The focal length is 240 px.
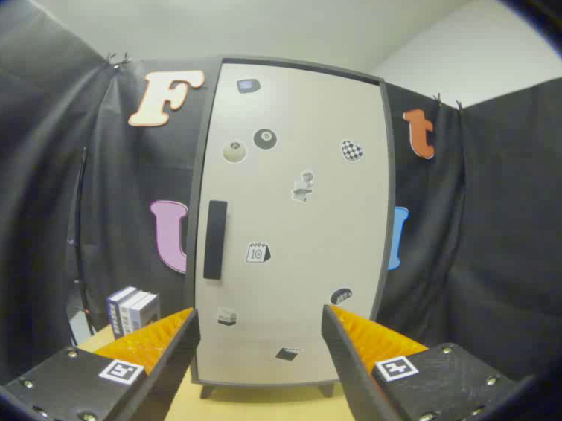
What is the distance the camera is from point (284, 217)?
43.8cm

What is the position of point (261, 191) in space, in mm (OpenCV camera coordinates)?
(-34, -39, 432)

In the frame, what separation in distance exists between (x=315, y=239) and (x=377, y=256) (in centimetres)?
13.8

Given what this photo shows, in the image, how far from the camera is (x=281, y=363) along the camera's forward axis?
0.443 metres

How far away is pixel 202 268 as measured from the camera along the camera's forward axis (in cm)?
41.1

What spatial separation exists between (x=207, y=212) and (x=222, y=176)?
7.8 centimetres

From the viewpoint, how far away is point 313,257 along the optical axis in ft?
1.461

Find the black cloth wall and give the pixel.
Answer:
[5,220]

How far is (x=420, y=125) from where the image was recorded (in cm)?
102.0

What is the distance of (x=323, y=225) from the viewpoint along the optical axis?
17.62 inches

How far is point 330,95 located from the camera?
0.460 meters

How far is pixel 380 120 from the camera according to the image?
473mm

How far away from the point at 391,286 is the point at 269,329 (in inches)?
31.95

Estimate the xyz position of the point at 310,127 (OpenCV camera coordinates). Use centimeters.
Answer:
(6.0, -18.5, 44.9)

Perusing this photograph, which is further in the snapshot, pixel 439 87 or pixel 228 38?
pixel 228 38

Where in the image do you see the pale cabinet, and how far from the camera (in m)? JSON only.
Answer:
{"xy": [295, 236], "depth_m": 0.441}

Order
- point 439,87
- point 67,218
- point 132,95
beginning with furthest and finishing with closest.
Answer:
point 439,87
point 132,95
point 67,218

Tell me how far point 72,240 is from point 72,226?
68 mm

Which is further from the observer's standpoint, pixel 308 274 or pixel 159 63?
pixel 159 63
